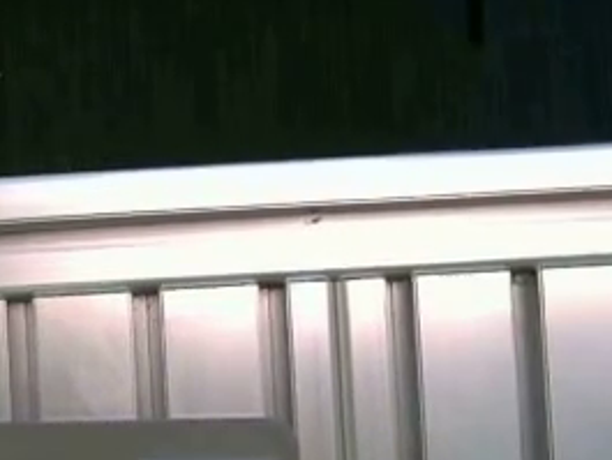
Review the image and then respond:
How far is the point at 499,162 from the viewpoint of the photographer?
302 mm

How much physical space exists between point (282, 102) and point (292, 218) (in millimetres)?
859

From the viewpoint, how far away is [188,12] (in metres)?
1.14

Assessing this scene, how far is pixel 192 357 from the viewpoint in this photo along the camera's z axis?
28.1 centimetres

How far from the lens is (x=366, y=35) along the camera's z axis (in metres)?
1.16

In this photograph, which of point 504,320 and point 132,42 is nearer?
point 504,320

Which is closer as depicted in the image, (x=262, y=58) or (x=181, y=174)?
(x=181, y=174)

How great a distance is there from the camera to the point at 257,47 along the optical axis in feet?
3.75

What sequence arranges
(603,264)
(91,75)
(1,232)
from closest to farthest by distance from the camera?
(1,232) → (603,264) → (91,75)

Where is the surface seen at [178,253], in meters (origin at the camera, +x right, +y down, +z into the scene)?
(-0.040, 0.007, 0.285)

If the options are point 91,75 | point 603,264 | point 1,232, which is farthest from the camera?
point 91,75

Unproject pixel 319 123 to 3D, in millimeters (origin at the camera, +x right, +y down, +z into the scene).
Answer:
(14, -127, 1140)

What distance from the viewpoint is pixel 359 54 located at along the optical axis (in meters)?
1.16

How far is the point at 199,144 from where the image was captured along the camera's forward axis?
1118 mm

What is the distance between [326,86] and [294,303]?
2.891ft

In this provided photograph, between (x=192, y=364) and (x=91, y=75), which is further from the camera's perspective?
(x=91, y=75)

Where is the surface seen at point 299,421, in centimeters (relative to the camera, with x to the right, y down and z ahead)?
(-0.2, 6.0, 28.3)

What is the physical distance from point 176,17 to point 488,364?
0.92 m

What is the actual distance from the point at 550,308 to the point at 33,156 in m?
0.90

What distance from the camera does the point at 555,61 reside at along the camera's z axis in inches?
46.85

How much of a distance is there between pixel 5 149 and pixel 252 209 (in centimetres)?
87.4

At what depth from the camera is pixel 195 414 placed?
0.914 feet

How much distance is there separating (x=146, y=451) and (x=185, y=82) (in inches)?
35.43
